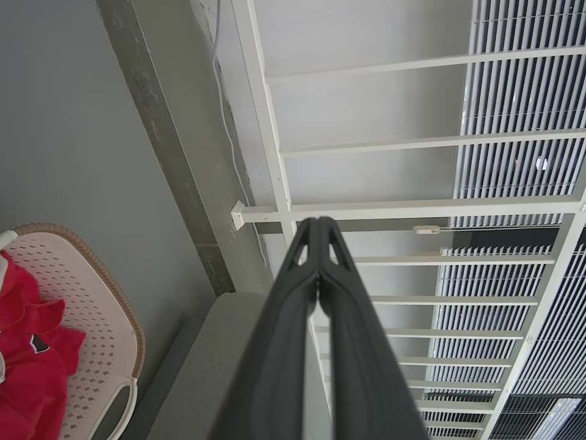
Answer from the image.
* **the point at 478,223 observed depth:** 905 mm
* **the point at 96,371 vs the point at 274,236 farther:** the point at 274,236
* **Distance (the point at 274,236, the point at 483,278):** 761 mm
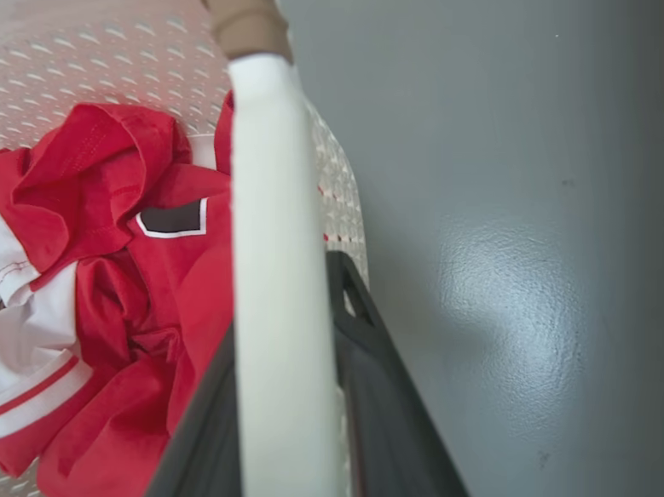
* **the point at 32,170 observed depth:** 181 mm
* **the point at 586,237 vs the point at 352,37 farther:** the point at 352,37
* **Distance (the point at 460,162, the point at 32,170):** 201 mm
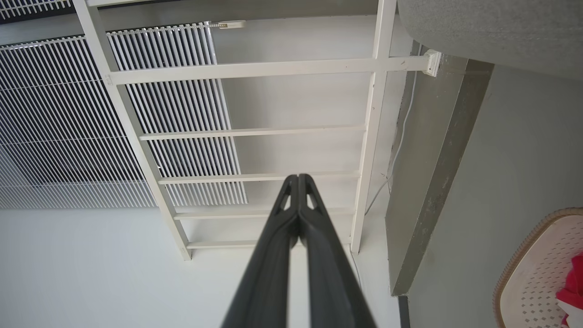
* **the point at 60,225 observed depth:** 1186 mm
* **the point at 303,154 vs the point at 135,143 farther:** the point at 303,154
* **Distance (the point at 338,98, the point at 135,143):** 793 mm
